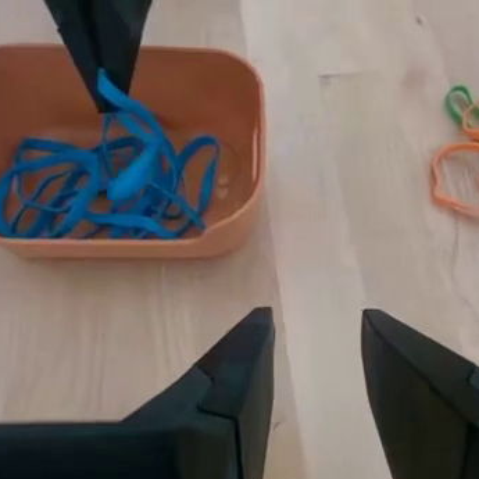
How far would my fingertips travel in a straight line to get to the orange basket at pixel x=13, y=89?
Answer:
My estimate: 22.9 cm.
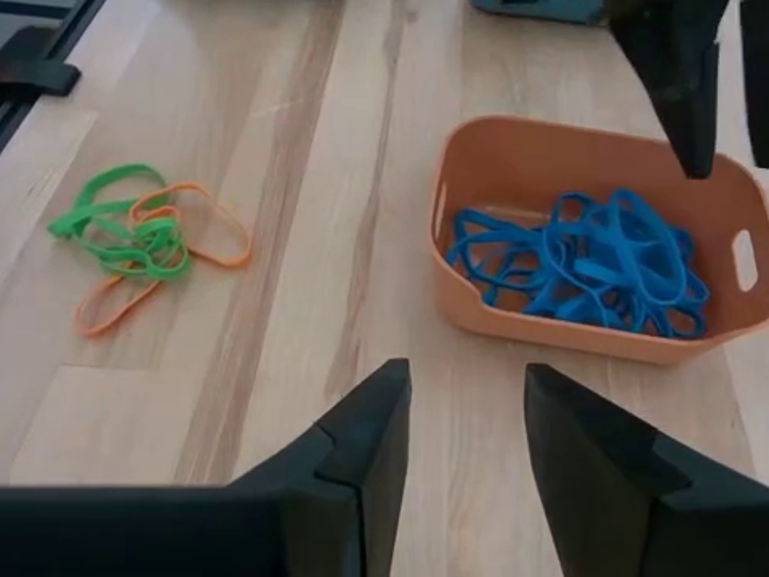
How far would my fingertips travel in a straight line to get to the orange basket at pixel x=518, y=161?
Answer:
My estimate: 19.3 cm.
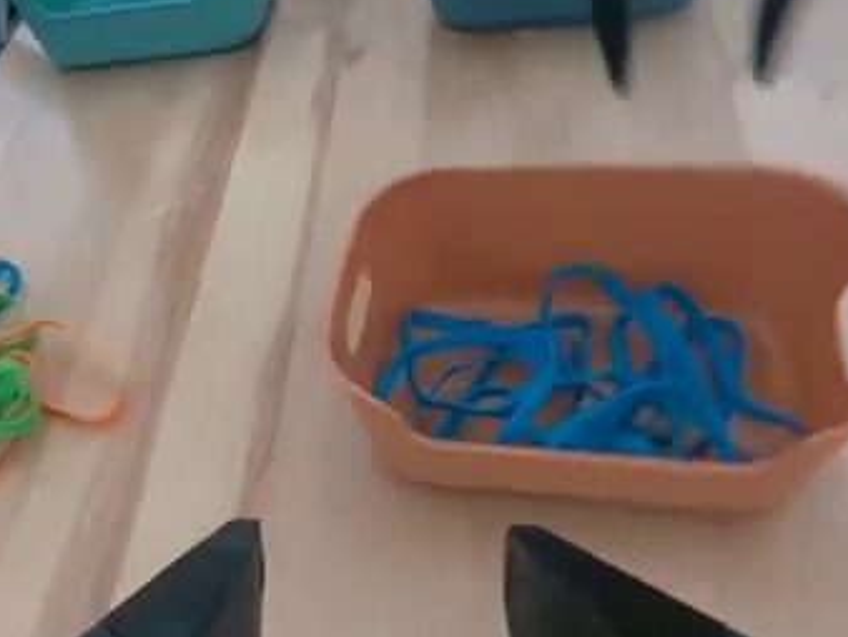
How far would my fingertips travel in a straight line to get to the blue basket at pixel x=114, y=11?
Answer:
My estimate: 43.0 cm.
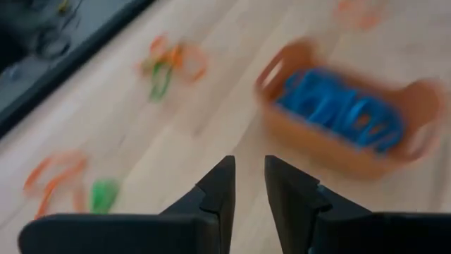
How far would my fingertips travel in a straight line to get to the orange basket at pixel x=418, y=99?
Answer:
My estimate: 20.5 cm.
